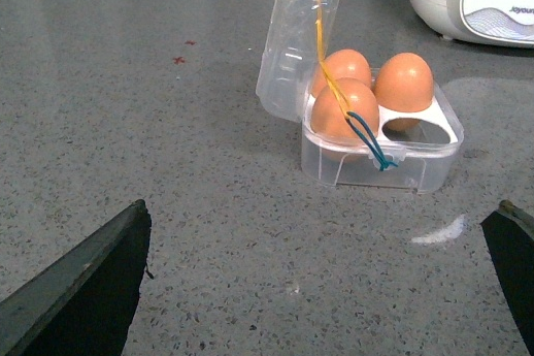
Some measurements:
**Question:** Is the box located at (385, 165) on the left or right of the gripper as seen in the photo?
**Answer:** Right

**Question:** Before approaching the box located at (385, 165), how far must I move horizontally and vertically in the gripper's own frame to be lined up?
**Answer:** 4.9 centimetres right, 6.2 centimetres down

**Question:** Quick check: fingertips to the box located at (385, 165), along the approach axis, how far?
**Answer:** 11.0 centimetres

